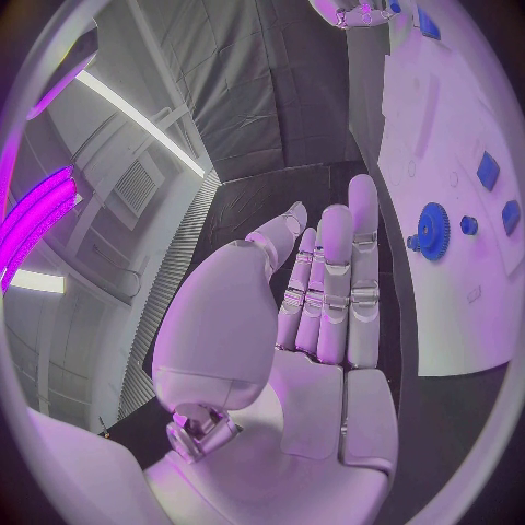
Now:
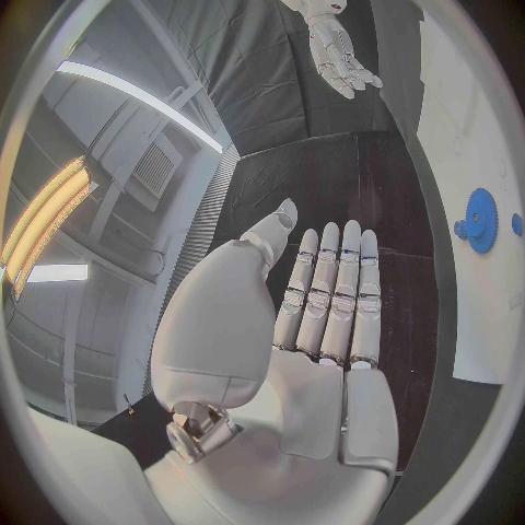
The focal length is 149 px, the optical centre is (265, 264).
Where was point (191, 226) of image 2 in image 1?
[170, 248]
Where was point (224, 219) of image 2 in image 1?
[203, 242]
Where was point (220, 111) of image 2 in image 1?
[203, 136]
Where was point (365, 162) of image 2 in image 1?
[337, 190]
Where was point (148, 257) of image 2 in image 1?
[124, 277]
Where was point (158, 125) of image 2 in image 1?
[142, 143]
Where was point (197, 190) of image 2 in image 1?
[176, 213]
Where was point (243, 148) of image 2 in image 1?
[224, 174]
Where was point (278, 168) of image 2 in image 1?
[256, 196]
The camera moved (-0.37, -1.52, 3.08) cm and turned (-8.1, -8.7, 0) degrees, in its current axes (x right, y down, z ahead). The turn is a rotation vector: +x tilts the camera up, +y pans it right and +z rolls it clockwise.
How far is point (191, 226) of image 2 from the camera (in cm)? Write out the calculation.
Match in image 1: (170, 248)
Lens distortion: too large to triangulate
Depth ≈ 168.3 cm
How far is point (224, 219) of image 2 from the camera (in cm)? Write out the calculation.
Match in image 1: (203, 242)
Lens distortion: too large to triangulate
Depth ≈ 129.4 cm
